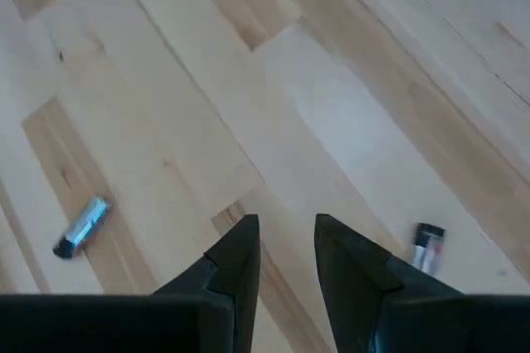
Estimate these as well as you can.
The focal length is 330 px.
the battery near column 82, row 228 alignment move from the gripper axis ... left by 13.1 cm, down by 6.0 cm
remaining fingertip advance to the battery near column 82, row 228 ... 10.7 cm
